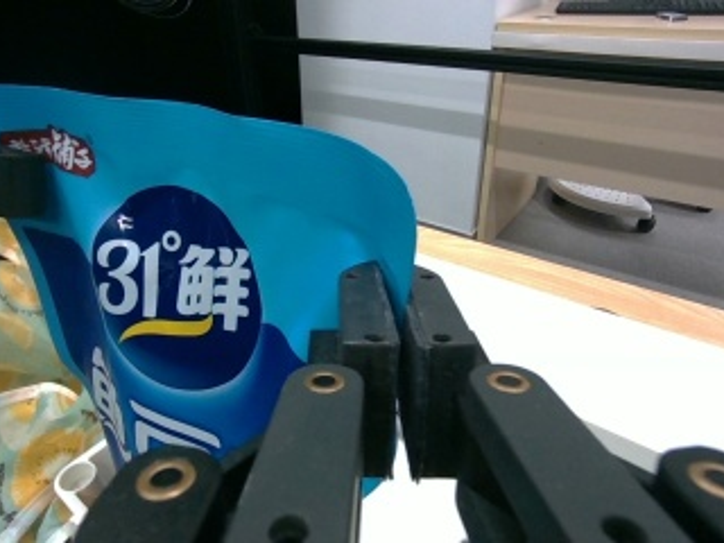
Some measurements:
### camera to point (x=254, y=308) distance pls
Use inches. Roughly is fine. Format: JSON
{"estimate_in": 5}

### Point (x=16, y=41) vs the pouch at (x=193, y=283), which is nearer the lens? Format: JSON
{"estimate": "pouch at (x=193, y=283)"}

### What's the range from the camera to point (x=546, y=204) (inches)? Roughly is fine. Format: JSON
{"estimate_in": 80}

### Is point (x=664, y=320) out past 10 inches from the camera? Format: JSON
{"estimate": true}

